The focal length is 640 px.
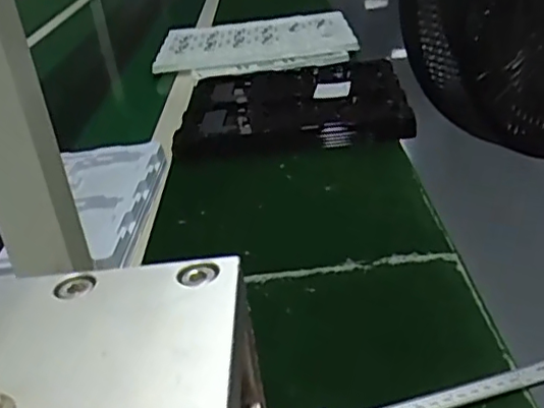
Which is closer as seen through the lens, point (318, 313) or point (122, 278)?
point (122, 278)

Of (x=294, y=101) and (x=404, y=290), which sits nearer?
(x=404, y=290)

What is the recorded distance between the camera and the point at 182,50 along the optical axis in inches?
49.77

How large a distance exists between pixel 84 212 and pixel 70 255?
254 mm

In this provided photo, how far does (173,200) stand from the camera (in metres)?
0.721

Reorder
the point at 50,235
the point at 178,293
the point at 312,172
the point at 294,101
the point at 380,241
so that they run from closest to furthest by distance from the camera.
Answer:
the point at 178,293
the point at 50,235
the point at 380,241
the point at 312,172
the point at 294,101

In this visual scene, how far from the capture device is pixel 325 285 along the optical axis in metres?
0.552

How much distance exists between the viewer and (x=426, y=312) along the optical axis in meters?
0.508

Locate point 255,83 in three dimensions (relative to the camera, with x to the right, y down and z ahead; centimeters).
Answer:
(-2.6, -18.8, 100.4)

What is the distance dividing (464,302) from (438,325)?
0.107 feet

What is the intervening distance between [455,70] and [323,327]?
237 mm

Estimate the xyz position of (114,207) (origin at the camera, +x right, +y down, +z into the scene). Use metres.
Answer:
(-0.165, 0.003, 0.677)

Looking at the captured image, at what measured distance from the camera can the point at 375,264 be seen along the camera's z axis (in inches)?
22.42

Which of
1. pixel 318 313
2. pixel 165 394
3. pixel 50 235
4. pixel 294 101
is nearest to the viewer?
pixel 165 394

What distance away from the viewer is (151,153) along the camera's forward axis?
787mm

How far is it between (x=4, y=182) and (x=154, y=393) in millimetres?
328

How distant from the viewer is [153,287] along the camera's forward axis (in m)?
0.151

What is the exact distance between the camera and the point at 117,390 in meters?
0.122

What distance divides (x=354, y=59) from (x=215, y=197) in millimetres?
519

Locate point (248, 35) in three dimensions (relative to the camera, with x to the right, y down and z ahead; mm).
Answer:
(-48, -343, 1304)

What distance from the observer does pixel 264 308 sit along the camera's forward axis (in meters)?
0.536

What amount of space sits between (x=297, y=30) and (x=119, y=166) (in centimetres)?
64.2

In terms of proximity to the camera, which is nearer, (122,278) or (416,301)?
(122,278)
